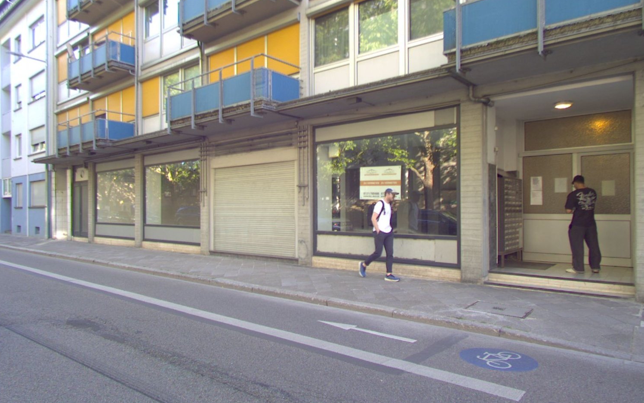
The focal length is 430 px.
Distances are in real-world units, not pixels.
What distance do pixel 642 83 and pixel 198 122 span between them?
8943 mm

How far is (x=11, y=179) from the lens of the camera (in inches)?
958

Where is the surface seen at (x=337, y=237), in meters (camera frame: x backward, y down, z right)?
(-10.01, 0.81, 0.34)

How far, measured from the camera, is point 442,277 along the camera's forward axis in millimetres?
8483

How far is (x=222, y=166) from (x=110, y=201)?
8.62 metres

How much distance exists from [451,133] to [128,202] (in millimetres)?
15170

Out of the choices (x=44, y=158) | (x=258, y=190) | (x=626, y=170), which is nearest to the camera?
(x=626, y=170)

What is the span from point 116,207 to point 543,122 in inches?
655

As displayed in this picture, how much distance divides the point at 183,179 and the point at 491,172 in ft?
54.5

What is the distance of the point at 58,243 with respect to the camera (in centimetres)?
1851

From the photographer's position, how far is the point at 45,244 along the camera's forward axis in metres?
18.5

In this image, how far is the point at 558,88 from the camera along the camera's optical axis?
7519 mm

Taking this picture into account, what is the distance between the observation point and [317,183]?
10.5m

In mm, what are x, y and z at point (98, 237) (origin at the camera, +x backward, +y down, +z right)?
(-17585, 1482, -9497)

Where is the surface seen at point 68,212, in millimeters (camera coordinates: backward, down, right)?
(-20619, 541, -12715)

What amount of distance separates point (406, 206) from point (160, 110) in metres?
9.05

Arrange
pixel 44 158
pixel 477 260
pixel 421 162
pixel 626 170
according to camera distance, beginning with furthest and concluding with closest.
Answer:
1. pixel 44 158
2. pixel 421 162
3. pixel 626 170
4. pixel 477 260

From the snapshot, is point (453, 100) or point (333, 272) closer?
point (453, 100)

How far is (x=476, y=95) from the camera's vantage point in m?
8.10

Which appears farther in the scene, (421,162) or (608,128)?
(421,162)

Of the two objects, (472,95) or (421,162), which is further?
(421,162)

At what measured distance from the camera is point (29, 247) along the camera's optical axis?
17.4 meters

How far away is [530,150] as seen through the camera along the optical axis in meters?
9.82
